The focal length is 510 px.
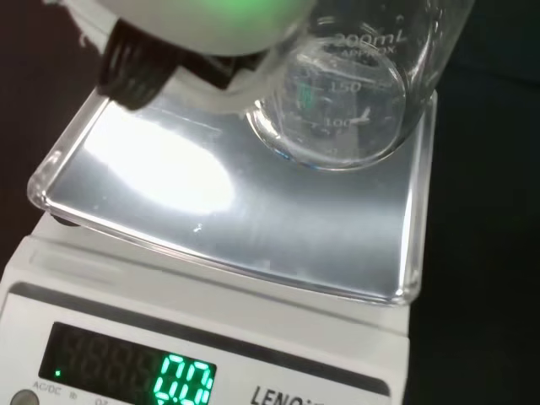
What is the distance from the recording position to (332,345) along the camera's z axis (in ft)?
0.761

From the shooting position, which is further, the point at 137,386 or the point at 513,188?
the point at 513,188

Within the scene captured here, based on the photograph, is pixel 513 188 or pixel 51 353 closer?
pixel 51 353

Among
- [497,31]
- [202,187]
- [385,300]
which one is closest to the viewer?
[385,300]

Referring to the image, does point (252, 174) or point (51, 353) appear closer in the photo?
point (51, 353)

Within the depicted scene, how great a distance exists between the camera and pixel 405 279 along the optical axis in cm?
23.1

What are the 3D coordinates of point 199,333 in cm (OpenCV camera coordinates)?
(-3.3, 5.9, 23.3)

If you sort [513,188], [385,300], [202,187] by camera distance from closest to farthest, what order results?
1. [385,300]
2. [202,187]
3. [513,188]

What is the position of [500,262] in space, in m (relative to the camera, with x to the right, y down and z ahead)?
(0.141, 0.037, 0.322)

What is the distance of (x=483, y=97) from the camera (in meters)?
0.408

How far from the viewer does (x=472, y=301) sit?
1.001 ft

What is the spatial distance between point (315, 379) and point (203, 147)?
0.129 meters

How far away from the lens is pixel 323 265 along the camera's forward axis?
238 millimetres

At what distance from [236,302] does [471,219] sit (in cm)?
18.0

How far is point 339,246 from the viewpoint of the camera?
24.4 centimetres

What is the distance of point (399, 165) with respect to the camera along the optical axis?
27.7 centimetres

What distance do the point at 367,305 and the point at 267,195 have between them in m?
0.073

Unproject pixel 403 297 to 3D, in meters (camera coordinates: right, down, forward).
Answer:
(0.057, 0.041, 0.225)

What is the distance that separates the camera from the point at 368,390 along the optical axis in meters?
0.226

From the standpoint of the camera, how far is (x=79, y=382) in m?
0.232

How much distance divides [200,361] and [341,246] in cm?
8.3

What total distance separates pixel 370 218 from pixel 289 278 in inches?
2.11

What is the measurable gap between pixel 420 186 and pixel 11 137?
10.47 inches
